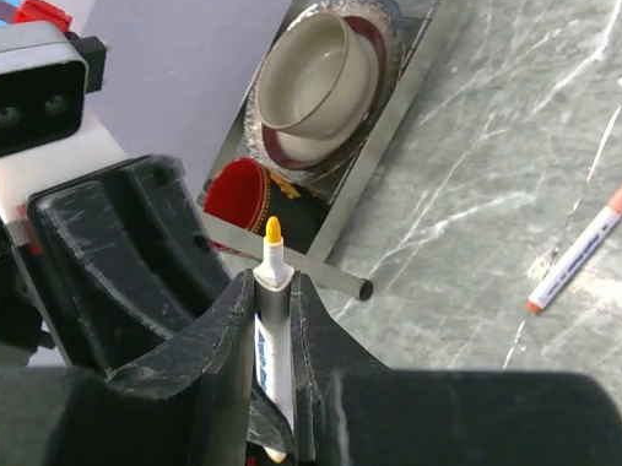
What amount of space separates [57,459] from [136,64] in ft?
2.409

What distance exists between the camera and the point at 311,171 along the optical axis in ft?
1.887

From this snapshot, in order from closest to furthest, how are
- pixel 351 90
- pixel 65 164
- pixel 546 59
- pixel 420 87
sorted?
1. pixel 65 164
2. pixel 546 59
3. pixel 351 90
4. pixel 420 87

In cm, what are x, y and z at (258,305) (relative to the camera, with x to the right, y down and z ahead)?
(-1.6, 2.2, 14.4)

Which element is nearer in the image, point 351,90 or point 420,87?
point 351,90

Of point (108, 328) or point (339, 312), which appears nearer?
point (108, 328)

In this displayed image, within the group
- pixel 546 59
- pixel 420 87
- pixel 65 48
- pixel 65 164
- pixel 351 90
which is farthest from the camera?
pixel 420 87

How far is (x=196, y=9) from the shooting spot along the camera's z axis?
703mm

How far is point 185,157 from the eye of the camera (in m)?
0.752

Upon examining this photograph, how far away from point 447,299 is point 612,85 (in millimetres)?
218

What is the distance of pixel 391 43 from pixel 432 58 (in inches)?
1.88

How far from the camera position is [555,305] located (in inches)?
14.39

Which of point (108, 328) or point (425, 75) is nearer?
point (108, 328)

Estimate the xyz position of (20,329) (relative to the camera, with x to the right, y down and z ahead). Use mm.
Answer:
(-168, 56, 271)

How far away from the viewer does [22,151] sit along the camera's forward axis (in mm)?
182

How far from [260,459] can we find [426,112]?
424 millimetres

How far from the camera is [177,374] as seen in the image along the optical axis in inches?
2.89

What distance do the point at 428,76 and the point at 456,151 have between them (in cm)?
11.5

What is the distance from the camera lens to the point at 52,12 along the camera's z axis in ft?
0.606

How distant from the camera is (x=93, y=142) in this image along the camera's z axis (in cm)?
20.0

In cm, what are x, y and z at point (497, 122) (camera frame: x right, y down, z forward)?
(17.4, -10.4, 45.7)

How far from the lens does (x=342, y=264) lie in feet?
1.808
